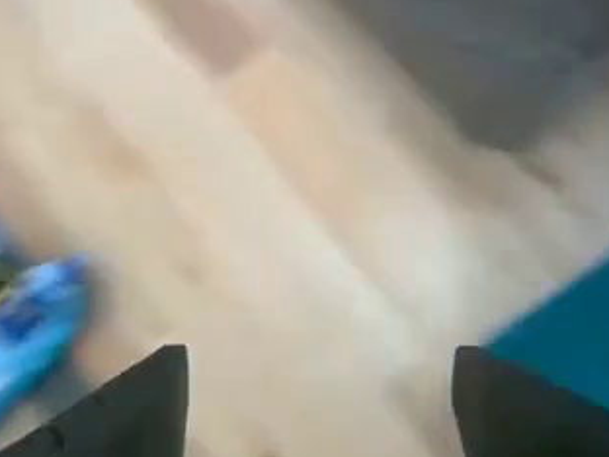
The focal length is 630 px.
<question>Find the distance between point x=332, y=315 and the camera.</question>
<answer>~256 millimeters</answer>
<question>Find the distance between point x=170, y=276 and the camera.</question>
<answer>~268 millimeters</answer>
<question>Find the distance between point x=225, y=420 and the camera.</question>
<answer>~249 millimeters</answer>
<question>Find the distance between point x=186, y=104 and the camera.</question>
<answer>~290 millimeters</answer>
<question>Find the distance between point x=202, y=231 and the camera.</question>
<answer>~272 millimeters</answer>
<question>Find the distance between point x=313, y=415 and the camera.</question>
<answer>~246 millimeters</answer>
